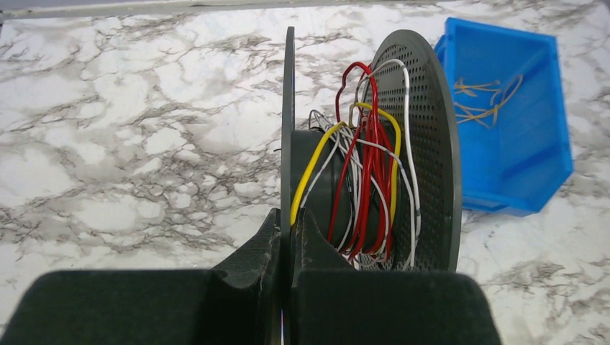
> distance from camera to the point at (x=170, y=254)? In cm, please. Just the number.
40.3
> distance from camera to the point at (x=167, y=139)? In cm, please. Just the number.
45.7
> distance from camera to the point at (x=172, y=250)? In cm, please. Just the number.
40.5
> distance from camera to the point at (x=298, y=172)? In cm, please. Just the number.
15.7
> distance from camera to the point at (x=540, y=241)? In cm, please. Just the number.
43.9
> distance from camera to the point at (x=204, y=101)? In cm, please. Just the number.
48.3
